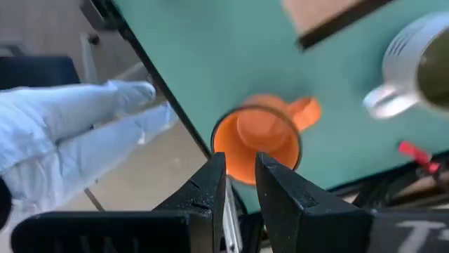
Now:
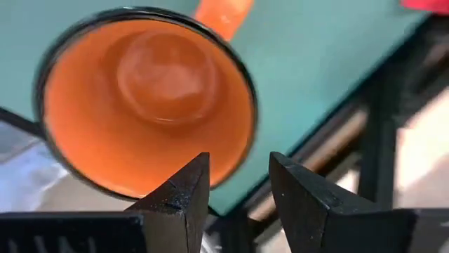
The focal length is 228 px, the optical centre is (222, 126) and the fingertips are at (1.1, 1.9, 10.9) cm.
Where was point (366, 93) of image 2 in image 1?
[366, 184]
